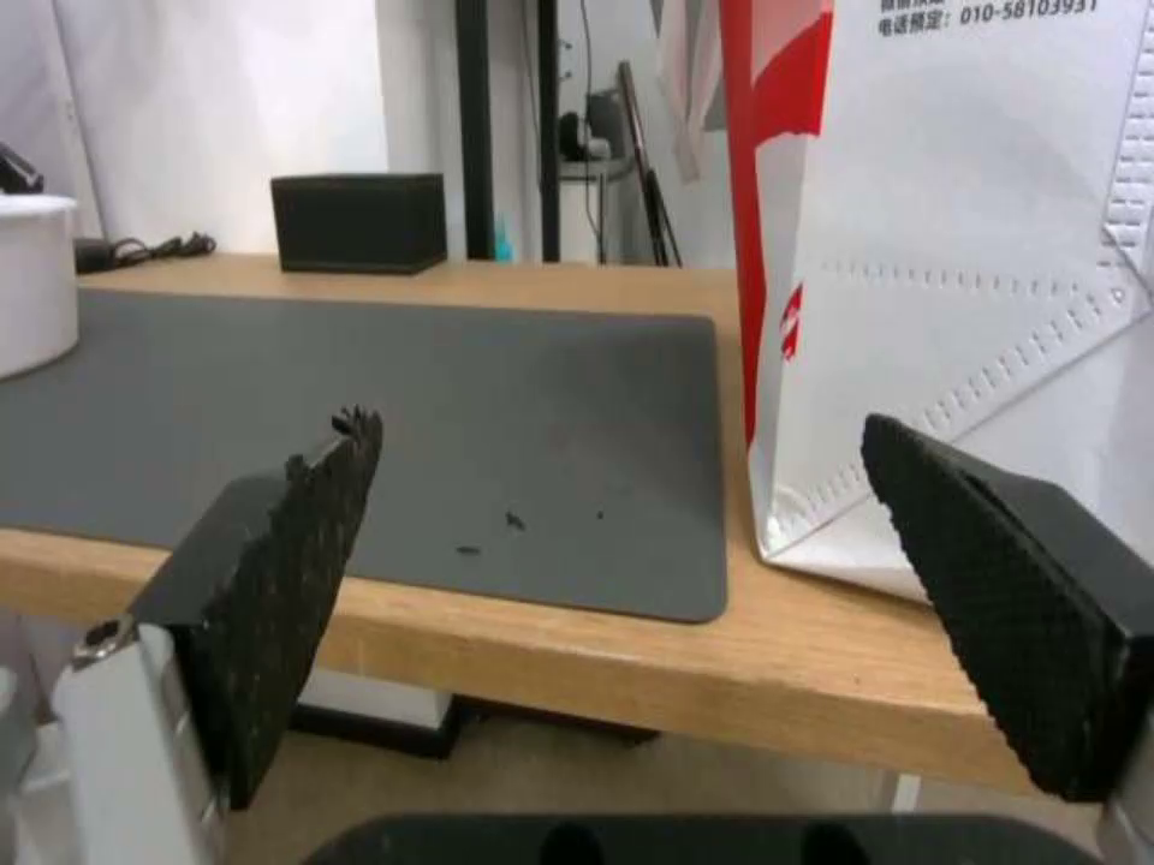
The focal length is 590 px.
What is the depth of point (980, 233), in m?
0.193
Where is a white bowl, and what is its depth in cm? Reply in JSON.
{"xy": [37, 266], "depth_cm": 44.8}
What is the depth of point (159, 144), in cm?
94.3
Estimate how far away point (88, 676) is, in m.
0.066
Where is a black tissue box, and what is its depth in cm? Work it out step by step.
Location: (343, 224)
Edges: (277, 224), (445, 224)
Size in pixels = 445 - 277 = 168 px
Real size ≈ 22.7 cm
Depth = focal length · real size / size in pixels = 590 · 22.7 / 168 = 79.7 cm
